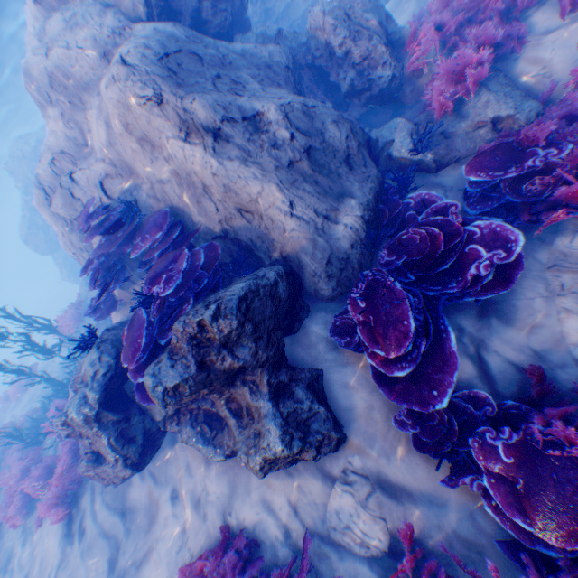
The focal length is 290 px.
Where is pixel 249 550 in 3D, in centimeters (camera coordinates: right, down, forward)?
(-54, 363, 401)

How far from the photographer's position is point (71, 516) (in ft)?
21.9

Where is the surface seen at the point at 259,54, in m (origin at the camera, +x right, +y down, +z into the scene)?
(-0.63, -5.00, 6.17)

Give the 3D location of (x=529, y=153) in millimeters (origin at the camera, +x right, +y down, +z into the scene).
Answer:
(3159, -1784, 3793)

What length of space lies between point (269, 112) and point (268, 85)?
4.97 feet

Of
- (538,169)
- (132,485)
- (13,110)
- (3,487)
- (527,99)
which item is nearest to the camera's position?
(538,169)

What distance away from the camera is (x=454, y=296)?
12.3ft

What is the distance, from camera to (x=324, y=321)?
15.0 feet

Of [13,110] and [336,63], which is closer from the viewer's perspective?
[336,63]

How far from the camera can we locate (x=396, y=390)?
3.33 m

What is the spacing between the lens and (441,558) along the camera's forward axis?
3070mm

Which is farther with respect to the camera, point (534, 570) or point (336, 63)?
point (336, 63)

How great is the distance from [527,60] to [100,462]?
36.3ft

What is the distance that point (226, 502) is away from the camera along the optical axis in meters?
4.48

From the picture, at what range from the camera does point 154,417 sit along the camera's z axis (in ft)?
16.8

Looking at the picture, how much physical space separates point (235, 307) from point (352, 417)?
214 cm

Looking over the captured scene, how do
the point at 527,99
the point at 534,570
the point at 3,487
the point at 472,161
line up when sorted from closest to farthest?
the point at 534,570
the point at 472,161
the point at 527,99
the point at 3,487

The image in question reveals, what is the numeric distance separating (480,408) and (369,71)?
6939mm

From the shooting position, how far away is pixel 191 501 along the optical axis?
5.07 metres

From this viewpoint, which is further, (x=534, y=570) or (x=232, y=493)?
(x=232, y=493)

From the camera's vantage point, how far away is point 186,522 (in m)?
5.01

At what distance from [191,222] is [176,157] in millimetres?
1117

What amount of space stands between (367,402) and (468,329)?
165 cm
